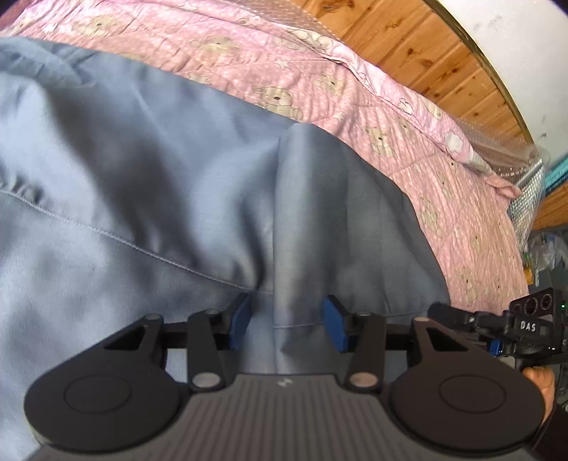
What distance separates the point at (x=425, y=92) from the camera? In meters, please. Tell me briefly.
Around 0.430 metres.

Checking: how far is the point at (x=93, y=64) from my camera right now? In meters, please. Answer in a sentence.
The point at (x=93, y=64) sits about 0.157 metres away.

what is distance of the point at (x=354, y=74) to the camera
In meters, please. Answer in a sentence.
The depth is 0.369 metres.

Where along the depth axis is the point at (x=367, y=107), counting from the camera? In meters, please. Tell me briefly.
Somewhere near 0.354 metres.

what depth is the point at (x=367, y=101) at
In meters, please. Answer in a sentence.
The point at (x=367, y=101) sits about 0.360 metres away.

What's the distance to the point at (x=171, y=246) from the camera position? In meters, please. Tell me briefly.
0.146 metres or so.

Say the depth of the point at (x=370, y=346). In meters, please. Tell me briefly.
Close to 0.075 metres.

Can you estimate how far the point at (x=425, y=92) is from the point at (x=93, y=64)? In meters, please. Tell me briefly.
approx 0.558 metres

